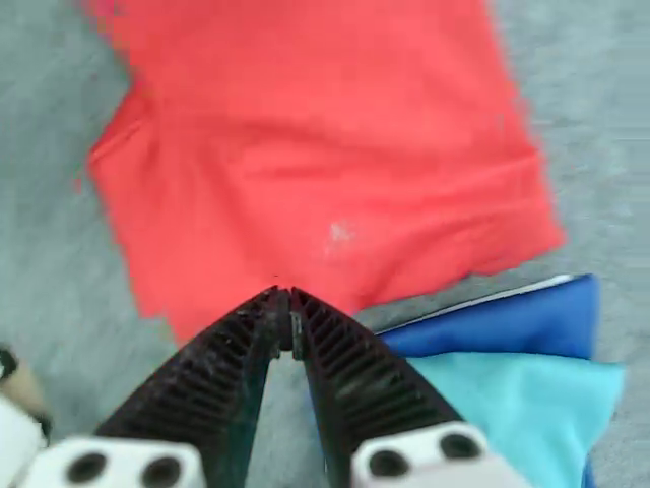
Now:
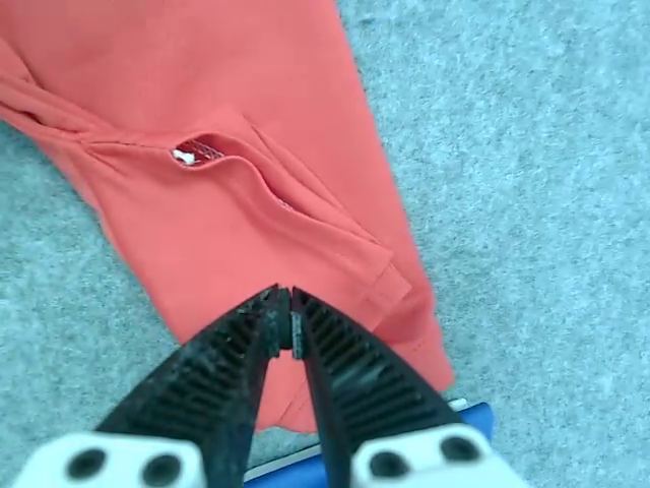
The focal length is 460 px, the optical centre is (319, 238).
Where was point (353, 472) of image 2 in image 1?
on the gripper
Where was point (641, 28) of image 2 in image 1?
out of view
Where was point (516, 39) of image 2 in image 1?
out of view
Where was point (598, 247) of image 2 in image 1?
out of view
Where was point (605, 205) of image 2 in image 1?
out of view
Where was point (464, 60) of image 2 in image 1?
out of view
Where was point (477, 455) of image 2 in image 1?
on the gripper
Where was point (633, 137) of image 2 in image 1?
out of view
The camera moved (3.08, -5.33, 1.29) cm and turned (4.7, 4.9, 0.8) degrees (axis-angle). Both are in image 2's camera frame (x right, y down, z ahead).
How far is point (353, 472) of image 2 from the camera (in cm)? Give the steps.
Same point in image 1: it moves with the camera, so can't triangulate
Depth ~ 7.5 cm
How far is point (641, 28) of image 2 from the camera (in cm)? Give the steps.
Same point in image 1: out of view, so can't triangulate
Depth ~ 21.5 cm
